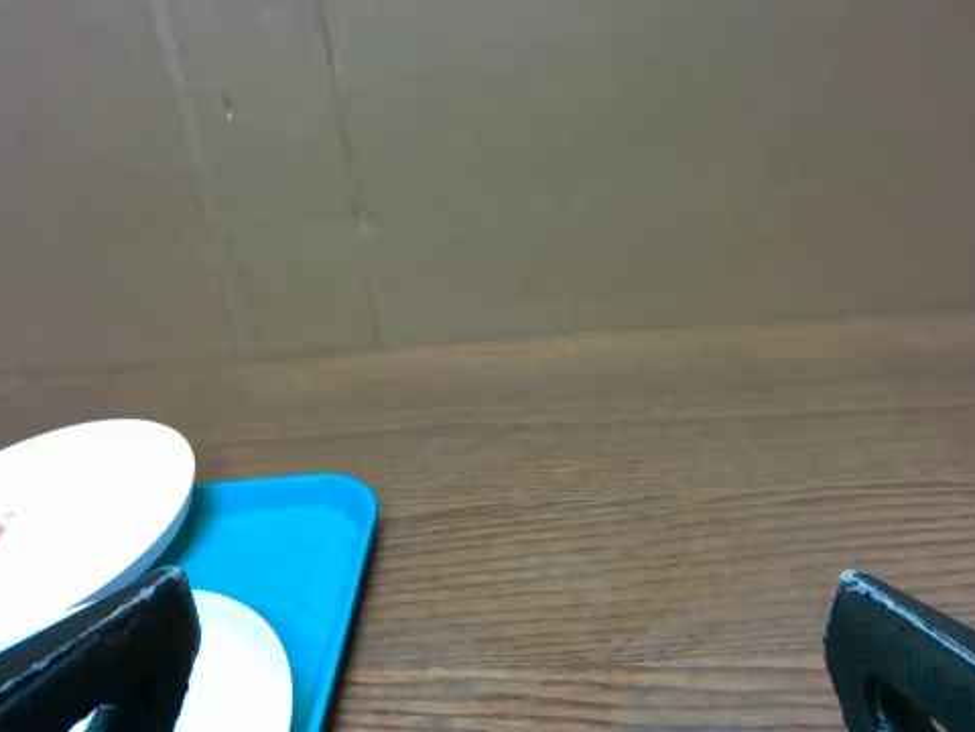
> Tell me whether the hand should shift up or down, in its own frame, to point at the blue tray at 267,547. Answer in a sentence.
For pointing at the blue tray at 267,547, the required vertical shift in the tool frame is down.
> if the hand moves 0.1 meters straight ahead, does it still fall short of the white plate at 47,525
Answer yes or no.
Yes.
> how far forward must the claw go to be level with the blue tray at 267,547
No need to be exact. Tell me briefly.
Still 0.24 meters.
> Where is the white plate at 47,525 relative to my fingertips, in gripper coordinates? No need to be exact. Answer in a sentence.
Using the gripper's own axes, the move from the fingertips to the white plate at 47,525 is 0.29 meters to the left, 0.19 meters down and 0.25 meters forward.
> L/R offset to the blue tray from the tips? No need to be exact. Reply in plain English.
0.14 meters to the left to line up with the blue tray.
